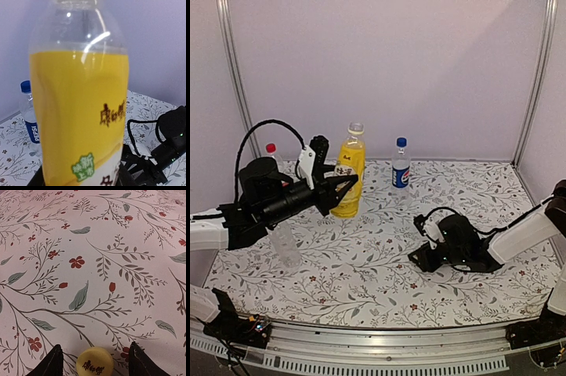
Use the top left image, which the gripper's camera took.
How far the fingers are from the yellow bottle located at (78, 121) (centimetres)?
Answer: The separation between the fingertips and the yellow bottle located at (78, 121) measures 6.1cm.
